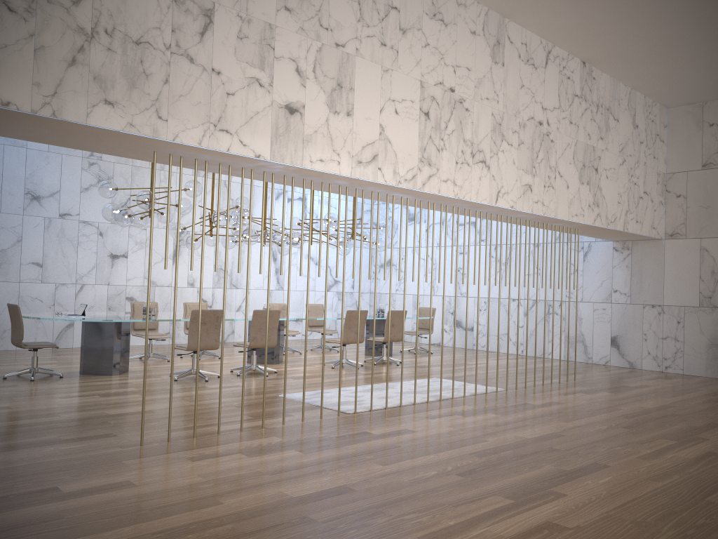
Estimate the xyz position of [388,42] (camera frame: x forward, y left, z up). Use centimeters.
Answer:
(672, -32, 245)

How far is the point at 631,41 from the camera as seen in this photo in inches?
348

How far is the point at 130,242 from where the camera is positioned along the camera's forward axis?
12934 mm

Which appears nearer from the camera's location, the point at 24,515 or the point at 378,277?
the point at 24,515

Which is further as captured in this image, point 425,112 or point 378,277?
point 378,277

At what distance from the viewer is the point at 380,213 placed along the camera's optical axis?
57.3 feet

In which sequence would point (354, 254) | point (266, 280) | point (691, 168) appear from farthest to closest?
point (266, 280), point (691, 168), point (354, 254)

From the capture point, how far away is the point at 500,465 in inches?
194

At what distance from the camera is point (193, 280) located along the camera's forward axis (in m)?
13.9

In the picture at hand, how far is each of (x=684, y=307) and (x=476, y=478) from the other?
28.4 feet

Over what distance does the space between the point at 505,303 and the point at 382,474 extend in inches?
404

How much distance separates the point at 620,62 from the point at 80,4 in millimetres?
8011

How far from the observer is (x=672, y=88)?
10.7 metres

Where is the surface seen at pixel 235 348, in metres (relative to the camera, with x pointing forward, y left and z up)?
(13.19, 2.61, -1.67)

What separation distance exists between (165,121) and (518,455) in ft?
13.2

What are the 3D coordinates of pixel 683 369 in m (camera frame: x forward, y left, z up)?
(11.43, -5.96, -1.84)

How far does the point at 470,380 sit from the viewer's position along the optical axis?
382 inches

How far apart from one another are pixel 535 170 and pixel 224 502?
6510 millimetres

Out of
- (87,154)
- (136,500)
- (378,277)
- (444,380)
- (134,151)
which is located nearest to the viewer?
(136,500)

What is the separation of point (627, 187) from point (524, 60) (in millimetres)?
3492

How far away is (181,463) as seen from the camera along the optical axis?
4.68m

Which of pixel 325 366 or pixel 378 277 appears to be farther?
pixel 378 277

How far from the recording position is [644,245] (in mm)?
12059
